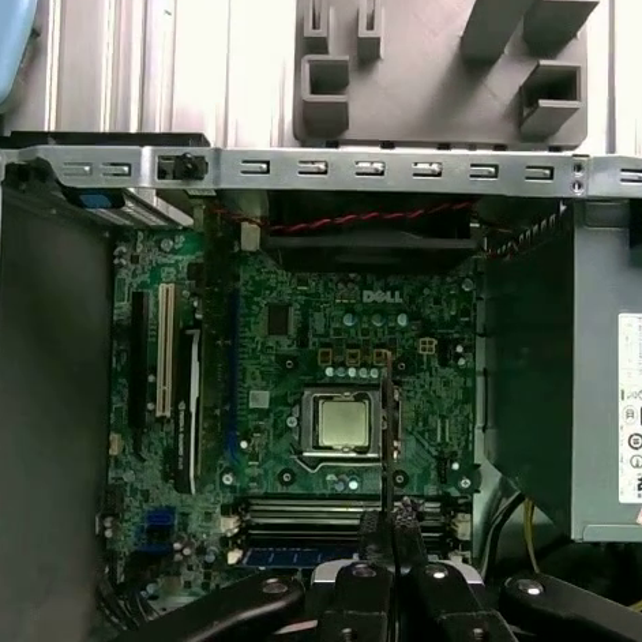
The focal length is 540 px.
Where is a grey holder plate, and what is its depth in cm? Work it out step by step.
Location: (394, 68)
Endpoints: (296, 68), (584, 68)
Size in pixels = 584 - 296 = 288 px
Physical size ≈ 18.1 cm
Depth = focal length · physical size / size in pixels = 540 · 18.1 / 288 = 33.9 cm
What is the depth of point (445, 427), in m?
0.361
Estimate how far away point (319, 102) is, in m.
0.340
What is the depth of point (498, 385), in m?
0.337
